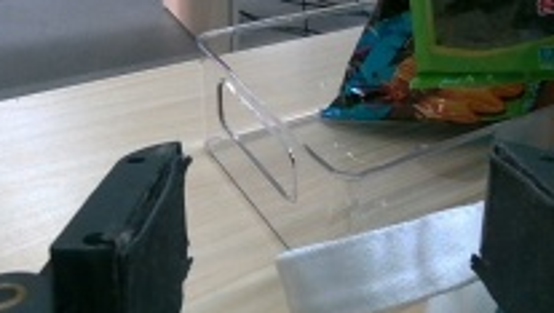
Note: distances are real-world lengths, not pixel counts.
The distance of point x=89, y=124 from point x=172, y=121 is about 56mm.
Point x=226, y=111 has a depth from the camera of 419mm.
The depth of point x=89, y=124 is 401mm.
